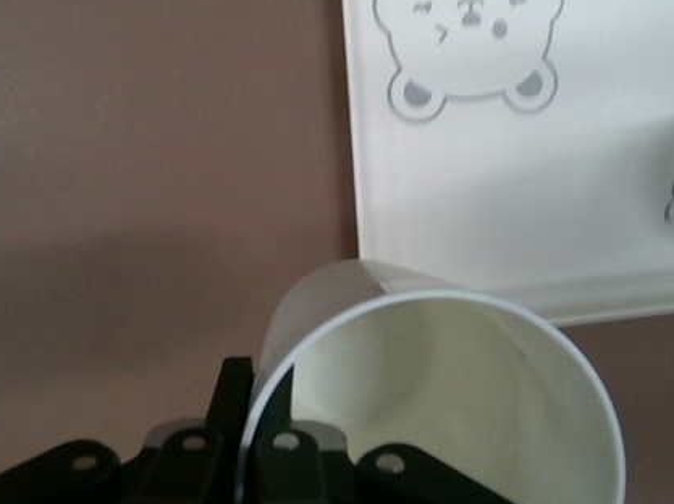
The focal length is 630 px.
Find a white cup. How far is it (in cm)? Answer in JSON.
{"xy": [398, 354], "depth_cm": 20.2}
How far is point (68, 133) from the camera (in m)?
0.317
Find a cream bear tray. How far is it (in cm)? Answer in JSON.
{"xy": [553, 60], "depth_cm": 33.5}
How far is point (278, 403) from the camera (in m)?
0.138
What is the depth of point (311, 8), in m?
0.320
